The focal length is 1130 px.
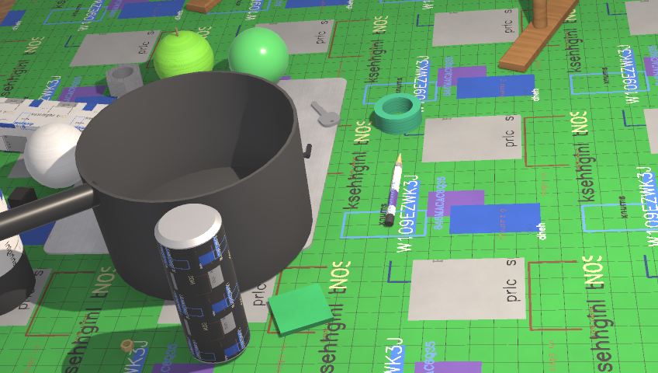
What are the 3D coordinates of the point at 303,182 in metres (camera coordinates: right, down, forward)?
(-0.023, -0.004, 1.019)

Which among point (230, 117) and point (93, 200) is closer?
point (93, 200)

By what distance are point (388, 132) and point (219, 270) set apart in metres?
0.339

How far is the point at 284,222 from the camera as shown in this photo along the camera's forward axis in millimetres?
992

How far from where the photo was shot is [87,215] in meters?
1.118

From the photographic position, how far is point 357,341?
3.065ft

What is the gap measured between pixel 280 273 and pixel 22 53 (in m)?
0.571

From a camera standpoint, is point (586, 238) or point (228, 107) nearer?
point (586, 238)

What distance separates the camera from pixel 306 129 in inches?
46.65

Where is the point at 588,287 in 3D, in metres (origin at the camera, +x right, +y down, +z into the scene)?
(0.217, 0.085, 0.947)

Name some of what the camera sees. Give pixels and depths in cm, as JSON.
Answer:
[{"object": "tile", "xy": [300, 309], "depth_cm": 96.7}, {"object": "pot", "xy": [188, 159], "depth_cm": 113.4}]

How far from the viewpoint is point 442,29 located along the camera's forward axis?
1311 mm

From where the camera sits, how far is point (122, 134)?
1.078 meters

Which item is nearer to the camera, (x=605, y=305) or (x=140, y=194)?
(x=605, y=305)

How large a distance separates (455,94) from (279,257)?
1.020 ft

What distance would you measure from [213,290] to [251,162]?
26.9 cm

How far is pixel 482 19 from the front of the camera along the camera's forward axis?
1.319m

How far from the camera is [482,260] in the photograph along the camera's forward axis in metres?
0.991
